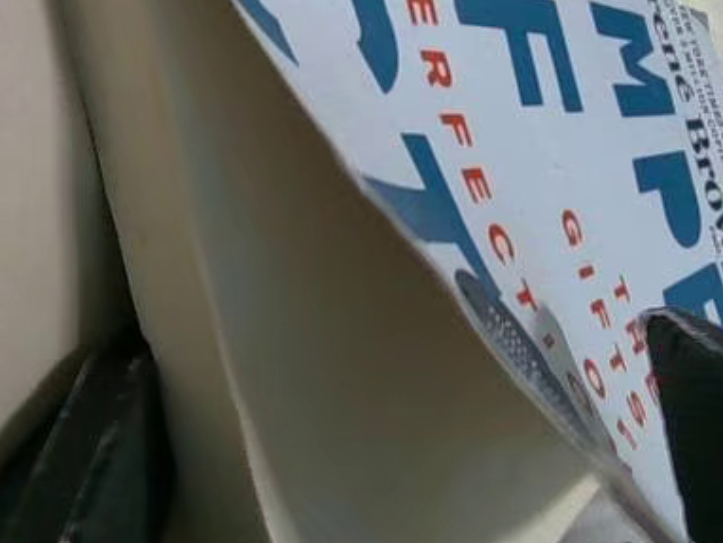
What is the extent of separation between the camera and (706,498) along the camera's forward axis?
0.092 metres

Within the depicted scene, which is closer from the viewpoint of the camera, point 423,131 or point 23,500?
point 23,500

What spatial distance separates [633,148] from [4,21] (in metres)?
0.136

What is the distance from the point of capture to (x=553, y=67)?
0.150m

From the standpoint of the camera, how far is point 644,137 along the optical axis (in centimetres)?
18.1

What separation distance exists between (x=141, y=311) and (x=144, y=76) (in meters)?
0.026

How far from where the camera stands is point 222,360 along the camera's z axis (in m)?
0.083

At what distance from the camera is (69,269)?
3.41 inches

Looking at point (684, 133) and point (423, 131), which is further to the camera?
point (684, 133)

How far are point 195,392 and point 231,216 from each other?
0.020m

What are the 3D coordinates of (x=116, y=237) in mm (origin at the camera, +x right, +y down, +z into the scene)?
(-29, -4, 91)

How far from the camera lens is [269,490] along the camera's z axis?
0.271 ft

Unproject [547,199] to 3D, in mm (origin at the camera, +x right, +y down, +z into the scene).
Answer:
(33, -13, 136)

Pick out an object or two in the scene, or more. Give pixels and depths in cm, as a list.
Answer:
- book (513, 55): 13.9 cm

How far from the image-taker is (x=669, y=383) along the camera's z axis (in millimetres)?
102

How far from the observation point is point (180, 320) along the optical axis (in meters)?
0.085

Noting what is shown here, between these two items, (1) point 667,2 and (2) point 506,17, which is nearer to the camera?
(2) point 506,17

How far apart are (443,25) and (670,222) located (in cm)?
9.0
